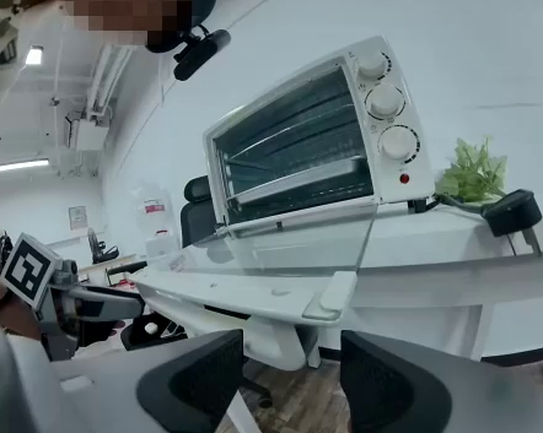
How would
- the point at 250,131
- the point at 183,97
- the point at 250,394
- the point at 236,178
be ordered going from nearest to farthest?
the point at 250,131 → the point at 236,178 → the point at 250,394 → the point at 183,97

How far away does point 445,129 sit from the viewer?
45.1 cm

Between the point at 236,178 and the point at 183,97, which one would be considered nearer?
the point at 236,178

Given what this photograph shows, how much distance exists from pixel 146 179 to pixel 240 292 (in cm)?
227.7

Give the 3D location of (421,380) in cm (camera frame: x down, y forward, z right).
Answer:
(5.7, 3.7, 5.2)

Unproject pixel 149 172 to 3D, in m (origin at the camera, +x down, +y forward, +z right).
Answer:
(-0.487, 1.809, -1.288)

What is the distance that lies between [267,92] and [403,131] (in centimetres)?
23.8

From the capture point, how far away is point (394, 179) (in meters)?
0.206

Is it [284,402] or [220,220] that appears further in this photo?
[284,402]

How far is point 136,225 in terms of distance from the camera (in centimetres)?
141.5

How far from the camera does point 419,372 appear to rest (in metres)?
0.041

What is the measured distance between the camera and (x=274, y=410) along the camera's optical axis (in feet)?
1.797

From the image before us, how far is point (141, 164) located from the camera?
6.370 feet

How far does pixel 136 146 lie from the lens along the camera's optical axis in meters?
2.030

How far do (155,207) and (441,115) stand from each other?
1.863 meters

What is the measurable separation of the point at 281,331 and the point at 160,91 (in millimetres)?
2307

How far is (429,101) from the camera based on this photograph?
18.53 inches
